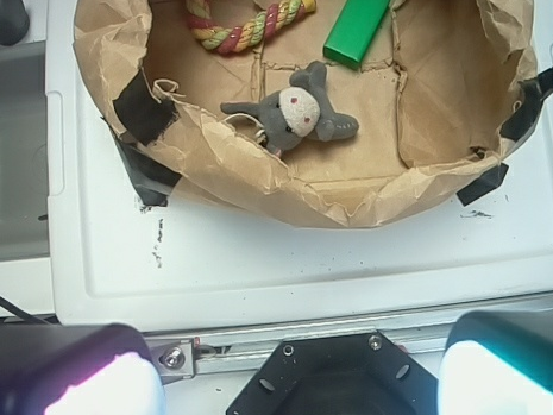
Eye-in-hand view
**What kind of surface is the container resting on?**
A smooth white surface

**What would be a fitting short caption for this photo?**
Toys in an open paper bag

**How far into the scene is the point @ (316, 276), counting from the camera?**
~0.281 m

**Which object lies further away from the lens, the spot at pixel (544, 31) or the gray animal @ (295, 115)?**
the spot at pixel (544, 31)

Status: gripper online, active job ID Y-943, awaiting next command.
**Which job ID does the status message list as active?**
Y-943

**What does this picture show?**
A brown paper bag with rolled-down sides sits on a white surface, holding a gray plush animal, a colorful twisted rope and a green block, with parts of a gripper visible at the bottom.

